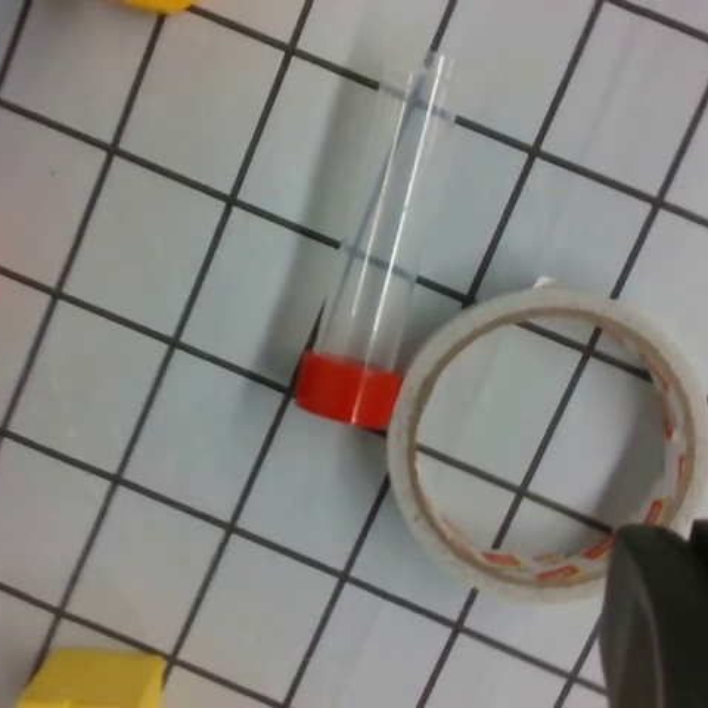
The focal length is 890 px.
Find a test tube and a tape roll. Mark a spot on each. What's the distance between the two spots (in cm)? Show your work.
Test tube: at (350, 376), depth ≈ 25.3 cm
Tape roll: at (559, 574), depth ≈ 27.1 cm
Gap across the image ≈ 8.7 cm
Depth gap = 27.1 - 25.3 = 1.8 cm
Distance = sqrt(gap across the image^2 + depth gap^2) = sqrt(8.7^2 + 1.8^2) = 8.9 cm
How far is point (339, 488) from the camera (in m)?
0.28
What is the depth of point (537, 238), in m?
0.28
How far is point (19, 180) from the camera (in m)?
0.28
